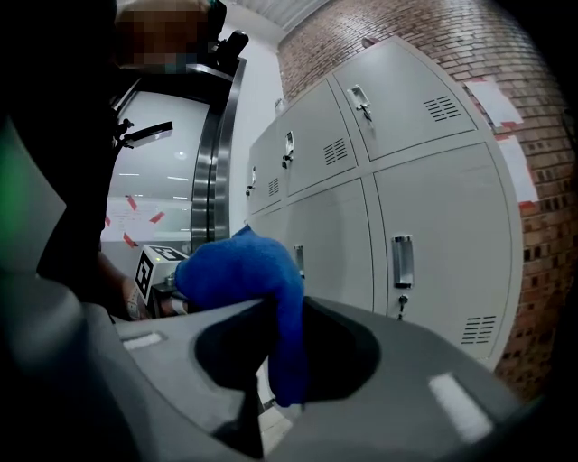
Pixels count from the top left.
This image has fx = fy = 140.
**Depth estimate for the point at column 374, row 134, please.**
10 in.

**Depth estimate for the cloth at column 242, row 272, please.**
4 in.

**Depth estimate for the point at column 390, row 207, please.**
10 in.

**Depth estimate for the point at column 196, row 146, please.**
30 in.

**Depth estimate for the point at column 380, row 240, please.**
10 in.

